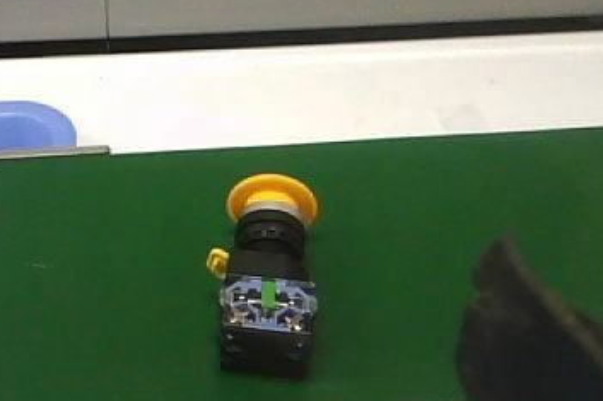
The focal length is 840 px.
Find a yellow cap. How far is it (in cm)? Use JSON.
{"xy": [269, 185], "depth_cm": 36.1}
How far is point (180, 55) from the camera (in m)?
0.594
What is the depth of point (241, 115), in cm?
54.4
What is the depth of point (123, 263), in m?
0.362
